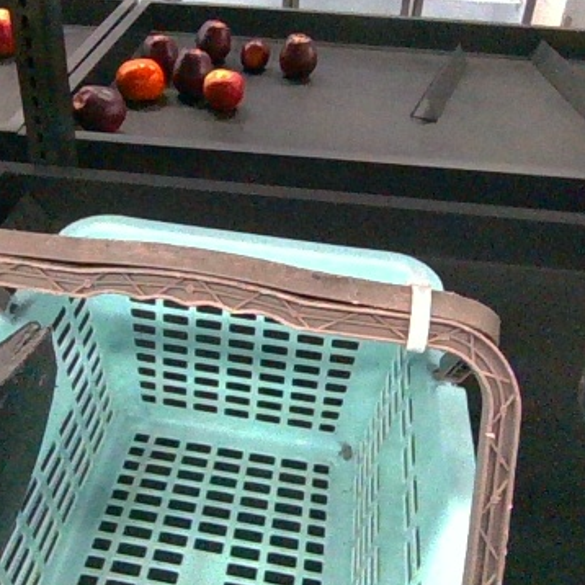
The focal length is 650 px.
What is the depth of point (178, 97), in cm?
127.5
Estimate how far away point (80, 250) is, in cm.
29.5
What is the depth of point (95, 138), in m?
0.936
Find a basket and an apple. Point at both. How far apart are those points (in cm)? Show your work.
Basket: at (234, 448), depth ~ 56.3 cm
Apple: at (223, 87), depth ~ 119.0 cm
Difference across the image ~ 43.3 cm
Depth difference = 119.0 - 56.3 = 62.7 cm
Straight-line distance = sqrt(difference across the image**2 + depth difference**2) = sqrt(43.3**2 + 62.7**2) = 76.2 cm
